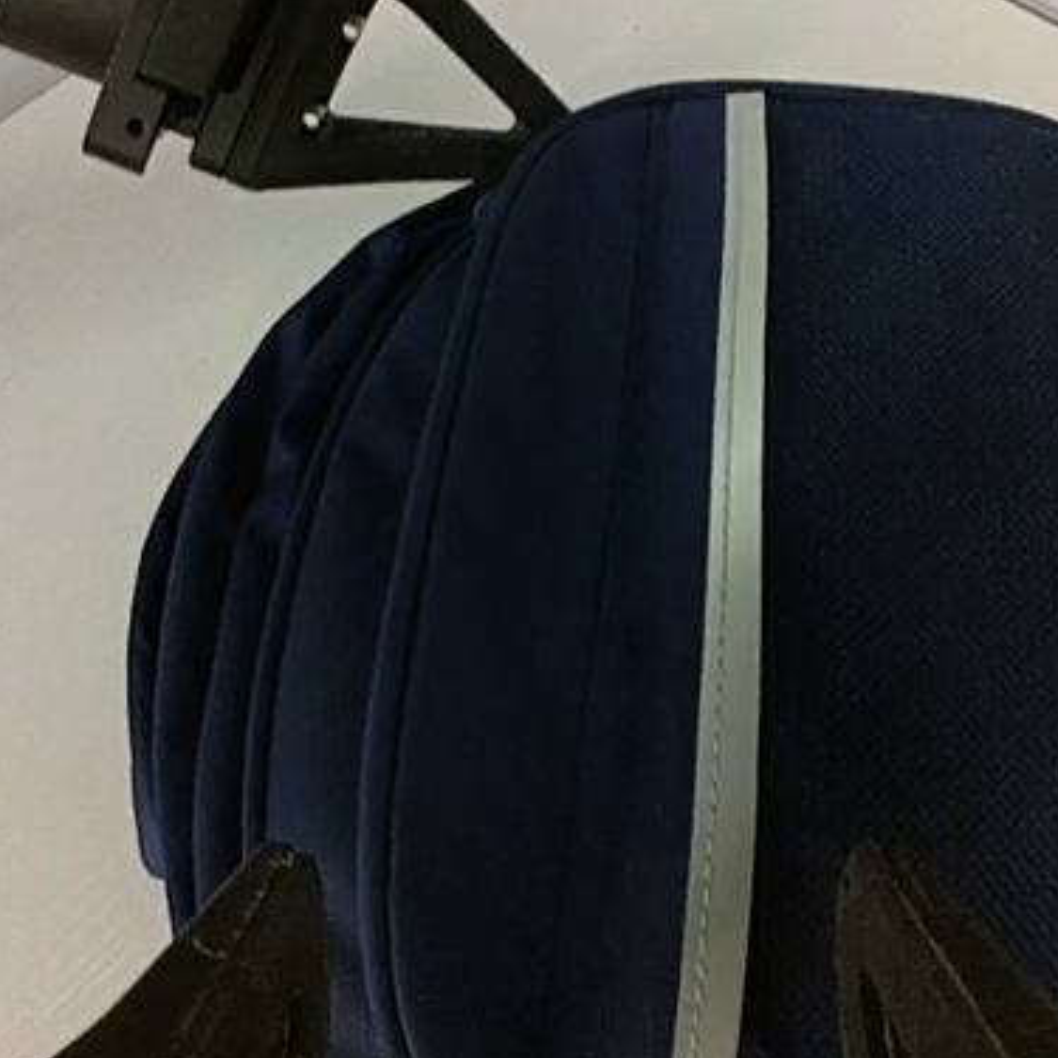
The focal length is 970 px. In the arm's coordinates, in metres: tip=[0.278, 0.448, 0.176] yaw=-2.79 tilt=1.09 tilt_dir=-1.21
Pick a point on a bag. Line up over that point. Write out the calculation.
Bag: pixel (861, 582)
Where the gripper would land: (626, 963)
Offset right in the image: about 0.041 m
Offset up in the image: about 0.053 m
Image right, in the arm's axes = (cos(yaw), sin(yaw)) = (cos(-2.79), sin(-2.79)) = (-0.939, -0.344)
Image up, in the arm's axes = (-sin(yaw), cos(yaw)) = (0.344, -0.939)
Move = offset right * image right + offset up * image up = 0.041 * (-0.939, -0.344) + 0.053 * (0.344, -0.939) = (-0.020, -0.064) m
Goal = tip + move = (0.278, 0.448) + (-0.020, -0.064) = (0.258, 0.384) m
Length of the move = sqrt((-0.020)^2 + (-0.064)^2) = 0.067 m
Lined up already (within 0.02 m)? 0.067 >= 0.02, so no
